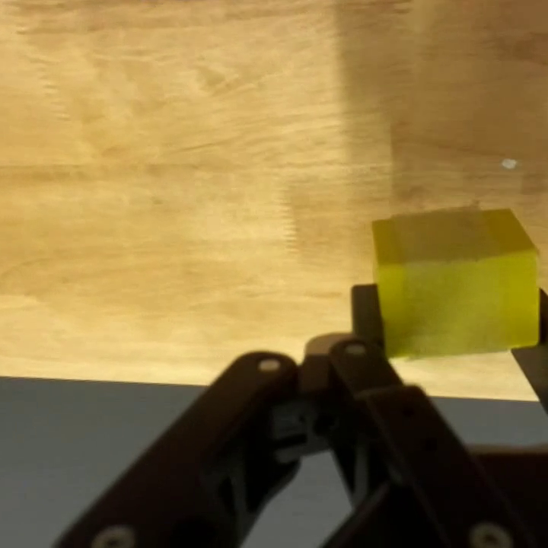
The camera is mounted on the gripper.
71mm of clearance, enough for the yellow block? (Y/N)
Y
Report the depth value at the yellow block. (in mm)
about 144mm
